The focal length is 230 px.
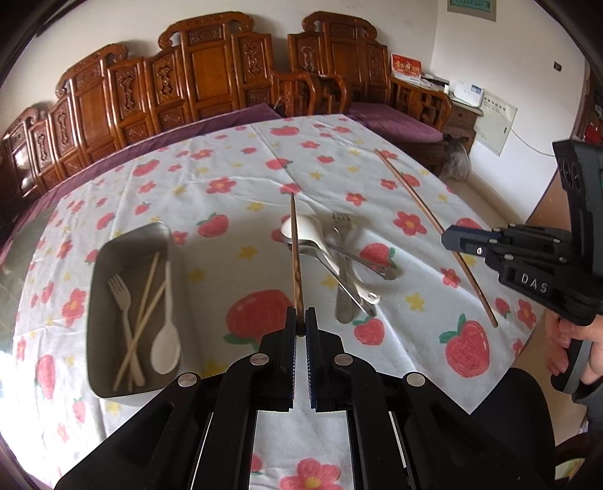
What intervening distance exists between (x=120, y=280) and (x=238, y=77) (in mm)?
1199

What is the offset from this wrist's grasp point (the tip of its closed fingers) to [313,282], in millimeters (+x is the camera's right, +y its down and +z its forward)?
(15, -5, 138)

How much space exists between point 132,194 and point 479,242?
570mm

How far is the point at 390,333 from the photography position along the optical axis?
229 millimetres

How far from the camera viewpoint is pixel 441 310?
24.4 centimetres

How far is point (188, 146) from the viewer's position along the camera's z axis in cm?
52.0

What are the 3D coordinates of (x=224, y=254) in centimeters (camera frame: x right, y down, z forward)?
(-10.0, -0.2, 29.2)

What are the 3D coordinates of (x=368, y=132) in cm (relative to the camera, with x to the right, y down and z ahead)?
(19.2, -35.4, 57.8)

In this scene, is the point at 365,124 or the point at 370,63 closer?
the point at 365,124

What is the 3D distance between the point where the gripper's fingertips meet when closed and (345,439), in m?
0.142

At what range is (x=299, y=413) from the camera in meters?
0.178

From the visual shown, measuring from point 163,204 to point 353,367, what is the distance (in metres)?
0.418

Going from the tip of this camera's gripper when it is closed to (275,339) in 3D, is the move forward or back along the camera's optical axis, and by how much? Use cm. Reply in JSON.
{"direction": "back", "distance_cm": 3.5}

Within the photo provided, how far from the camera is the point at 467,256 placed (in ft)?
0.980

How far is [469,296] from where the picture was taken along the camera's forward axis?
25.5cm

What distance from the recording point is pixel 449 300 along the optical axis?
0.252m

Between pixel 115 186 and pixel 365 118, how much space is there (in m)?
1.000

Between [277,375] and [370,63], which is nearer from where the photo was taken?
[277,375]

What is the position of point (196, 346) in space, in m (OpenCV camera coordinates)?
(-0.107, 0.092, 0.206)

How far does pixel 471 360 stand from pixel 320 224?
265 millimetres

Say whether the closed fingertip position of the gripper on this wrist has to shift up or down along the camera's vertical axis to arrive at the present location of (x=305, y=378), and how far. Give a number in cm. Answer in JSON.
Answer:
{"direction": "down", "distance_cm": 8.2}

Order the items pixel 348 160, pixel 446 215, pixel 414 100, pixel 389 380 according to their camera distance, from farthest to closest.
pixel 414 100, pixel 348 160, pixel 446 215, pixel 389 380

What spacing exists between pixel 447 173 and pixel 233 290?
1734mm

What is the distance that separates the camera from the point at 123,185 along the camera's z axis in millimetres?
418

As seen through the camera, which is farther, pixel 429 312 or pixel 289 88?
pixel 289 88

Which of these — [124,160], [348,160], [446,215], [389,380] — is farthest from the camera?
[124,160]

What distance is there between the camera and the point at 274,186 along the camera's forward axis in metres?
0.387
